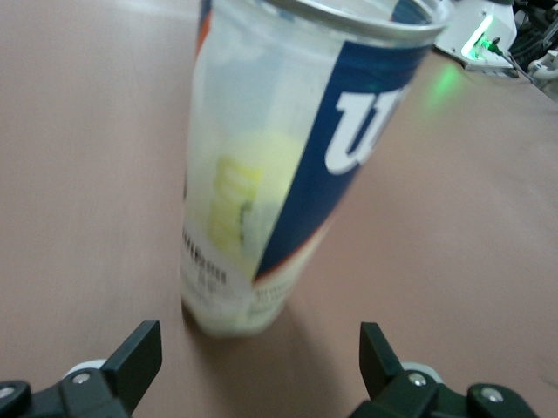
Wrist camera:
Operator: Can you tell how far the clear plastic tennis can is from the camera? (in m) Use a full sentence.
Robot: From where the picture was taken, the clear plastic tennis can is about 0.099 metres away.
